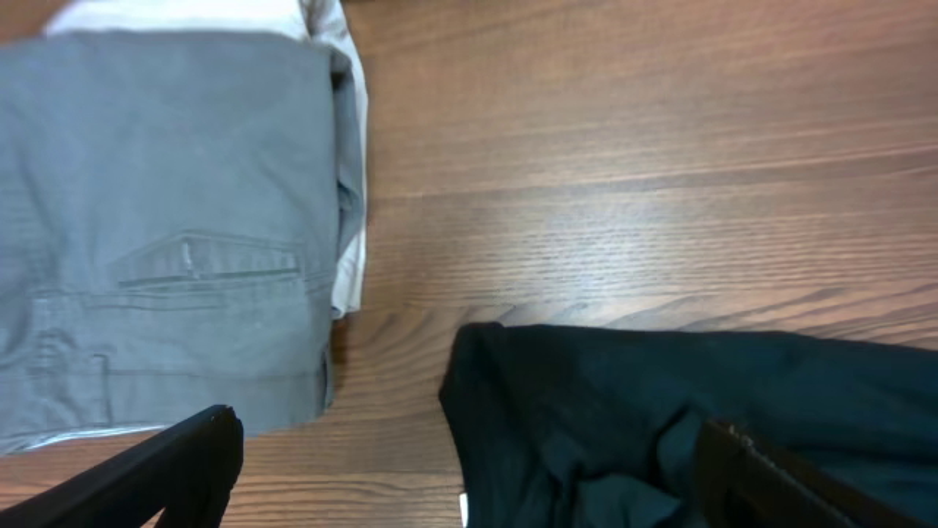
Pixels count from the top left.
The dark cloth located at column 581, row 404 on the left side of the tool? No.
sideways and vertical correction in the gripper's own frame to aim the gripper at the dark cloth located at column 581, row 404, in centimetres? Shift 8.1cm to the right and 17.3cm down.
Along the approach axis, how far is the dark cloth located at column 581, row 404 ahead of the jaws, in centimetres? 19.8cm or so.
